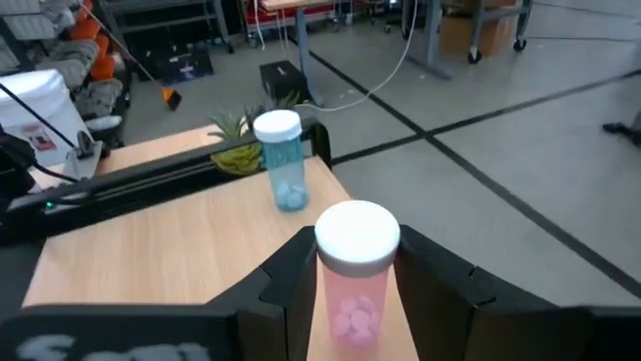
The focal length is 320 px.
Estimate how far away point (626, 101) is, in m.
2.255
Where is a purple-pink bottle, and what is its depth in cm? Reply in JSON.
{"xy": [357, 230], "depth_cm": 9.9}
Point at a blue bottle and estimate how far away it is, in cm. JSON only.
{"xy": [276, 124], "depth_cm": 18.2}
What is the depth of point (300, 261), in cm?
7.7
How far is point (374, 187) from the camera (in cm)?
177.1
